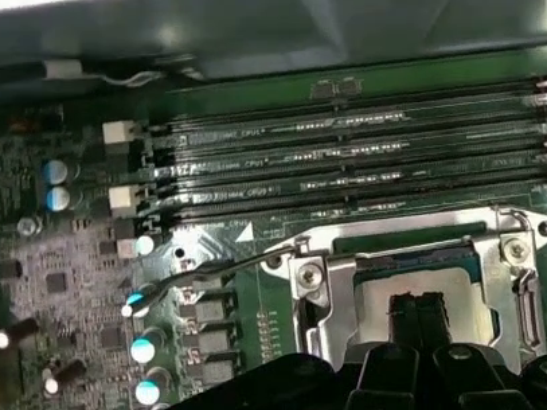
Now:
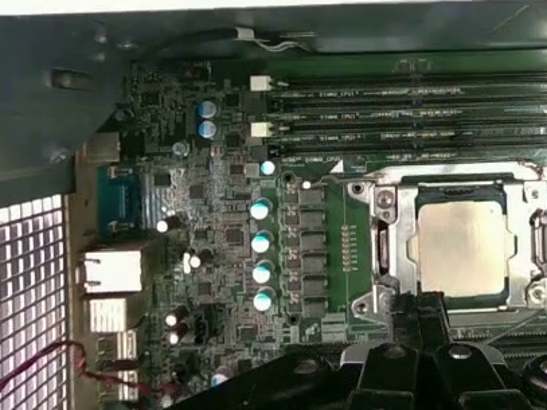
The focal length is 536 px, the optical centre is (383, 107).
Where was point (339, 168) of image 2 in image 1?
[247, 235]
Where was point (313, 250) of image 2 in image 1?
[218, 353]
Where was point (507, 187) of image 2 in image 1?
[478, 244]
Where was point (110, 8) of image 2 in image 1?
out of view
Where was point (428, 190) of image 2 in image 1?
[369, 261]
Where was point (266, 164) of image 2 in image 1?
[142, 240]
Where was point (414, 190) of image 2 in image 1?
[350, 262]
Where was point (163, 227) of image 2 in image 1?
[3, 337]
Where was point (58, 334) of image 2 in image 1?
out of view
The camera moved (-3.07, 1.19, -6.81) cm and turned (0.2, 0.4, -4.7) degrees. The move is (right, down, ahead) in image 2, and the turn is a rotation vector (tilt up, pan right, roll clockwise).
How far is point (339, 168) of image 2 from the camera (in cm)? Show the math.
Same point in image 1: (247, 235)
Lens distortion: small
Corrected for the turn = (247, 235) rotated by (-0.2, -0.4, 4.7) degrees = (233, 225)
Parallax in x = 233 - 339 = -106 px
Pixels from centre = 233 - 383 = -150 px
Depth = (focal length * move right - pixels from centre * move ahead) / parallax = (536 * (-3.07) - (-150) * (-6.81)) / (-106) = (-1645.52 - 1021.5) / (-106) = -2667.02 / (-106) = 25.2 cm
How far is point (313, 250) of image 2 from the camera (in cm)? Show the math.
Same point in image 1: (218, 353)
Lens distortion: small
Corrected for the turn = (218, 353) rotated by (-0.2, -0.4, 4.7) degrees = (194, 341)
Parallax in x = 194 - 313 = -119 px
Pixels from centre = 194 - 383 = -189 px
Depth = (focal length * move right - pixels from centre * move ahead) / parallax = (536 * (-3.07) - (-189) * (-6.81)) / (-119) = (-1645.52 - 1287.09) / (-119) = -2932.61 / (-119) = 24.6 cm
